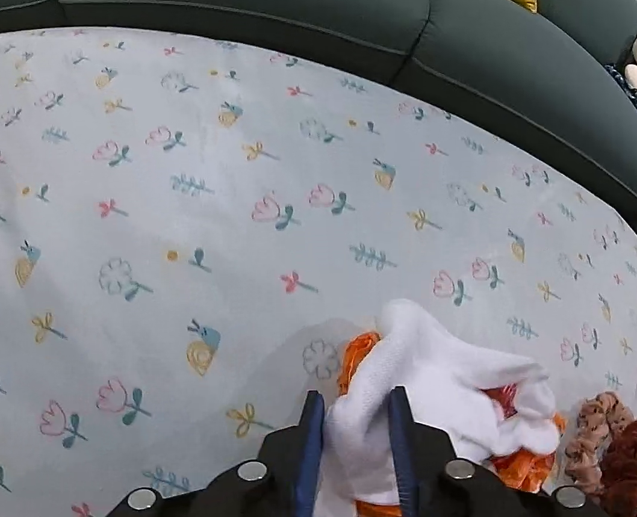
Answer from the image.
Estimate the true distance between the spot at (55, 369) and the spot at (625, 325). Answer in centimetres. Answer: Roughly 36.6 centimetres in a straight line.
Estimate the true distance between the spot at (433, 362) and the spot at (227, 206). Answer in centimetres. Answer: Roughly 11.7 centimetres in a straight line.
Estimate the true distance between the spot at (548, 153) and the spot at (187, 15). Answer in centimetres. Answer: Roughly 71.2 centimetres in a straight line.
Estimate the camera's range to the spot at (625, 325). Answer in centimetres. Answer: I'd estimate 21.6 centimetres.
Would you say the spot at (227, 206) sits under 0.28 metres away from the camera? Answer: yes
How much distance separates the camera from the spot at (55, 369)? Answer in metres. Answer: Its depth is about 0.120 metres.
